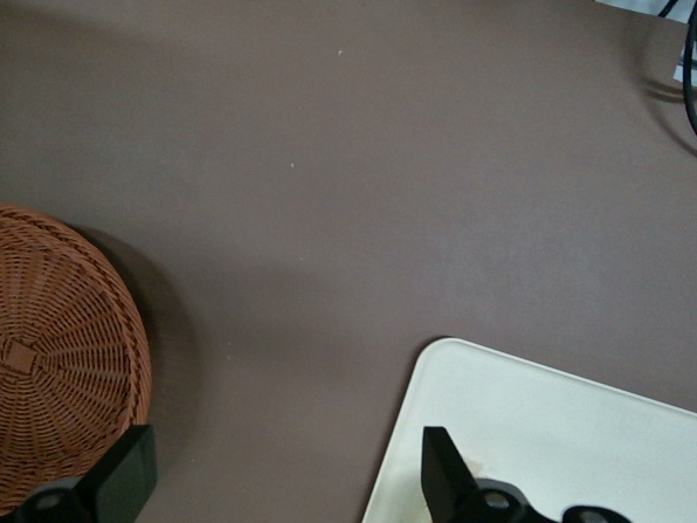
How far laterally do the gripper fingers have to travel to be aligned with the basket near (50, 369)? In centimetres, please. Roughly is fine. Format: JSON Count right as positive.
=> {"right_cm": -26}
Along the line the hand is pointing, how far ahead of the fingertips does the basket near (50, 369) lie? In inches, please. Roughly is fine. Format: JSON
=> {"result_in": 11}
